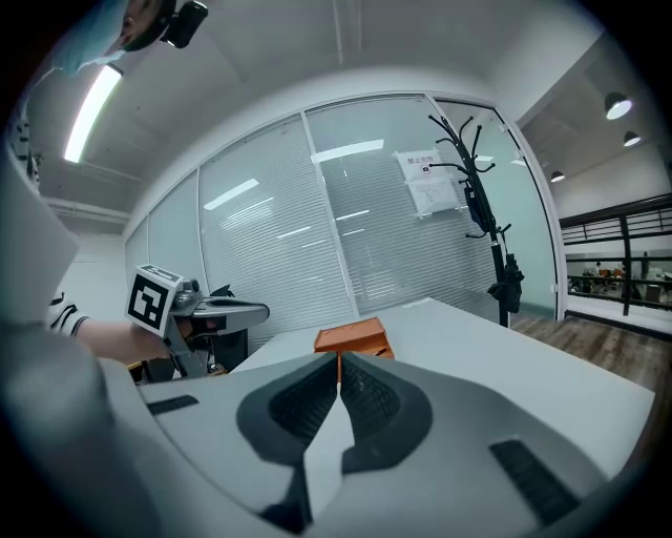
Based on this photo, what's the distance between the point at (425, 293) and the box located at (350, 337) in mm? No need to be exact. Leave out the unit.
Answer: 643
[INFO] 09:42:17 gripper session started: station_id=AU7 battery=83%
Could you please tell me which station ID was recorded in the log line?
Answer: The recorded station ID is AU7.
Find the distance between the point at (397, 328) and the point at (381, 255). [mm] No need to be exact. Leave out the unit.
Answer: 455
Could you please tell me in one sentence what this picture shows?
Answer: A wide-angle view from a gripper shows it reaching toward an orange box-like object on a white table, with a person's arm and another device on the left and a glass partition behind.
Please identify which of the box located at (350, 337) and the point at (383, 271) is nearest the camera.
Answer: box located at (350, 337)
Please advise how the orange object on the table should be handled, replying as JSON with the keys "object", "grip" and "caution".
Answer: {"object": "orange box-like object", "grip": "close the jaws gently on its edge or sides", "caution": "avoid squeezing hard, as it may be light or easily crushed"}
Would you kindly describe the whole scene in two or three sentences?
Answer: This is an indoor room with a white table, seen through a fisheye lens above a grey gripper. Glass panels with blinds stand behind the table, next to a dark coat rack with a folded umbrella hanging from it. A wood-look floor and a dark railing are visible on the right, and part of a person is visible on the left.
